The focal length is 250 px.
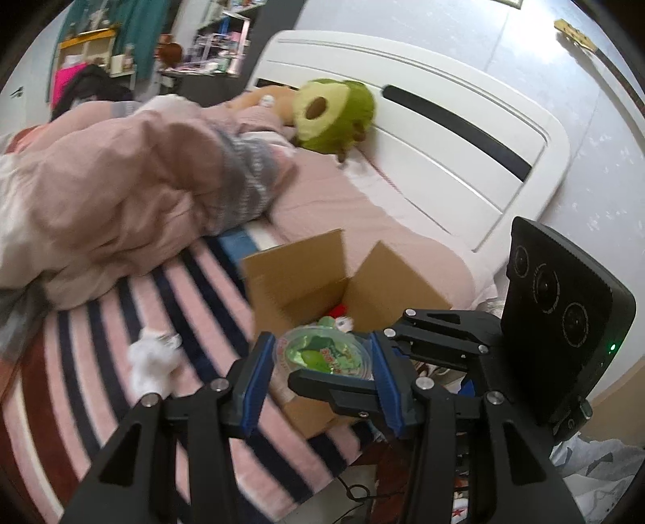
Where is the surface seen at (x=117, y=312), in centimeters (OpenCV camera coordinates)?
(-32.3, 6.4, 28.8)

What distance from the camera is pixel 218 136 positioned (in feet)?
1.14

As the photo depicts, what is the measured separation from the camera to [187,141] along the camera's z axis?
318 mm

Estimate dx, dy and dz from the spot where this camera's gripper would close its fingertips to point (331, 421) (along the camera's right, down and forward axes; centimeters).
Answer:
(0.9, 10.2, 6.6)

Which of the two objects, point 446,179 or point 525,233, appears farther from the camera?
point 446,179

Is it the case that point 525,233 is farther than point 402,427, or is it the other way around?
point 525,233

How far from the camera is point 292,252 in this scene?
0.900 feet

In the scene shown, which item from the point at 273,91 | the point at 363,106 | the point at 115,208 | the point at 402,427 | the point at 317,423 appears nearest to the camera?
the point at 402,427

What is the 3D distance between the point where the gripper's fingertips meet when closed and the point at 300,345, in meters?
0.02

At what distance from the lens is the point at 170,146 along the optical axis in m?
0.31

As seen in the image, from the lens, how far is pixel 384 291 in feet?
1.03

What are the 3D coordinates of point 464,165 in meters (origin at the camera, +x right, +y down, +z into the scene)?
(0.396, -0.298, 0.556)

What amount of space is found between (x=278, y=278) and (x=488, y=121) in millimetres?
686

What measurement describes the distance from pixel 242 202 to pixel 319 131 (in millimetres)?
340

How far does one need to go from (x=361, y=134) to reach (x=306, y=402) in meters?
0.63

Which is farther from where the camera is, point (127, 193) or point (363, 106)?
point (363, 106)

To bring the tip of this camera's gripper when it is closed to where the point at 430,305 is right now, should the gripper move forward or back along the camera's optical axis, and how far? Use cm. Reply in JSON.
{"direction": "forward", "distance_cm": 14.4}

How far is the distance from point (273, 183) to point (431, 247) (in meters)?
0.37

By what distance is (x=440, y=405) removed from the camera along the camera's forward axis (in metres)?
0.06

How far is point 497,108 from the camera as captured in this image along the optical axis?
43.2 cm

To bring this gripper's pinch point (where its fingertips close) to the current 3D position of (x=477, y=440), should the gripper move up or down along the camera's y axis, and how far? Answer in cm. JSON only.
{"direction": "down", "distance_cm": 2.0}

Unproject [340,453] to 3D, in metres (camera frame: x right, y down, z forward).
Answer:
(0.025, 0.244, 0.269)

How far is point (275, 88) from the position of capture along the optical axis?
86.1cm

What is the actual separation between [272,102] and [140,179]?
2.607ft

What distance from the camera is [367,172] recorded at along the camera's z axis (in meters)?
0.69

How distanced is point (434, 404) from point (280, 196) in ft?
1.80

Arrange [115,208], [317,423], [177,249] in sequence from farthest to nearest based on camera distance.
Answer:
[177,249] → [115,208] → [317,423]
